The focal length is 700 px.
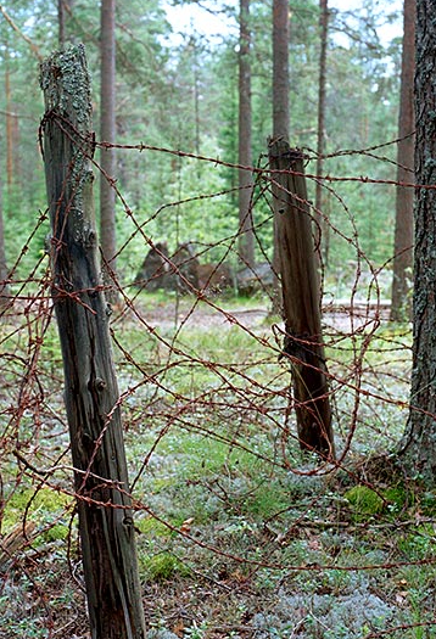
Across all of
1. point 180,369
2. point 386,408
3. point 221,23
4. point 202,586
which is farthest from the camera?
point 221,23

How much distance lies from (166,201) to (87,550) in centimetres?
2702

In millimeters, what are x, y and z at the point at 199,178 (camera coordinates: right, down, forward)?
(-722, -5379, 26912)

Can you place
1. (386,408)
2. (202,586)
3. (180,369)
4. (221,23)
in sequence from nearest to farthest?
(202,586)
(386,408)
(180,369)
(221,23)

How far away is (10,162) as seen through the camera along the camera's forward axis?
108 feet

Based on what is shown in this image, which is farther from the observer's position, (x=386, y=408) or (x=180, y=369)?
(x=180, y=369)

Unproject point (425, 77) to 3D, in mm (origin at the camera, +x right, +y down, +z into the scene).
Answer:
(1167, -1363, 4008)

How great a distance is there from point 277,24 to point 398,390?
8.67 meters

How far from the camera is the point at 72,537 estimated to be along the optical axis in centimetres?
402

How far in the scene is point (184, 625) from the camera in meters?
3.12

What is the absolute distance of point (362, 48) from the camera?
29.6 metres

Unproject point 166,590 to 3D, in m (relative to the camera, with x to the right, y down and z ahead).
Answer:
(-0.25, 1.33, 3.41)

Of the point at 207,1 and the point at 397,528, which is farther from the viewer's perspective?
the point at 207,1

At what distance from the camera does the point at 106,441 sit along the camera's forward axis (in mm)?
2675

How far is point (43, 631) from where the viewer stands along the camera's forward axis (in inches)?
118

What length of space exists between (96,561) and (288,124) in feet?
37.9

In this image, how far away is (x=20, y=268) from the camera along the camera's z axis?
2502cm

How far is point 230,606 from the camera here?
323 centimetres

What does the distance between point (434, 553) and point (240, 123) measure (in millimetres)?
20102

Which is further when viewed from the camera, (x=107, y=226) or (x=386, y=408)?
(x=107, y=226)

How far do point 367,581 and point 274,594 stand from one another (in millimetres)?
451

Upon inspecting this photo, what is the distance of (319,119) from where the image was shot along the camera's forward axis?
17.6 metres

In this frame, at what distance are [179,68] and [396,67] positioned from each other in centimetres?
981
